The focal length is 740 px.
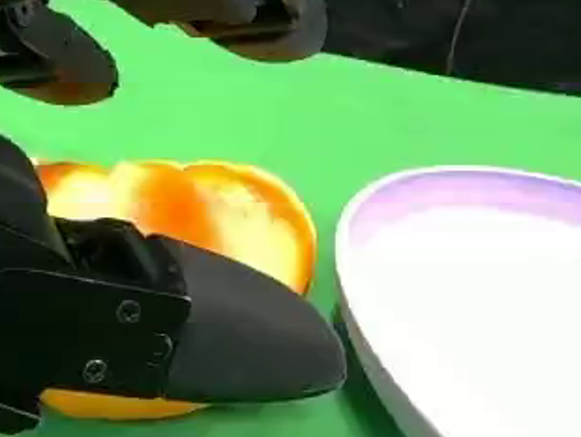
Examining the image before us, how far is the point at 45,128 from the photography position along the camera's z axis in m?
0.306

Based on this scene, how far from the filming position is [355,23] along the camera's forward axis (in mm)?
864

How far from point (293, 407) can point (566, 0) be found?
0.776m

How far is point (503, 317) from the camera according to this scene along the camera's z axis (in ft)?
0.813

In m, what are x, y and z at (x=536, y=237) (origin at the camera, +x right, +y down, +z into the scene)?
(0.091, 0.006, 0.294)

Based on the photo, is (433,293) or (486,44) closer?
(433,293)

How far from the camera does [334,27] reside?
86.8 cm

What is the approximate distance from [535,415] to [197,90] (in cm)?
24.3

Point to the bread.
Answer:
(190, 216)

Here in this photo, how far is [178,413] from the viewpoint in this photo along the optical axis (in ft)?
0.581

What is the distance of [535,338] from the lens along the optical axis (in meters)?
0.243

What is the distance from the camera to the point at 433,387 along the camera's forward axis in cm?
20.8

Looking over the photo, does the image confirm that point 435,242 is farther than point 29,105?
No

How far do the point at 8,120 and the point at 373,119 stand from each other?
196 millimetres

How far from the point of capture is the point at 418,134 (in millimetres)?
405

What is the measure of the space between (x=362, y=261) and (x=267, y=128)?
14.6 cm

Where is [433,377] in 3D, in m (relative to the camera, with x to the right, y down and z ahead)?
(0.038, 0.043, 0.212)
